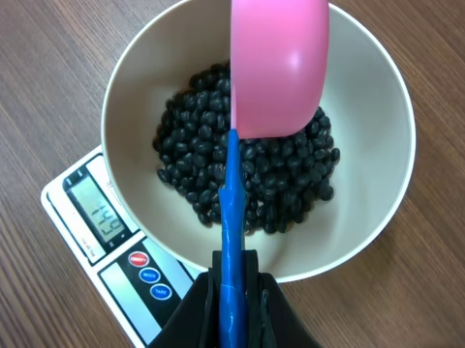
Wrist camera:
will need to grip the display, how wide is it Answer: approximately 1.8 cm
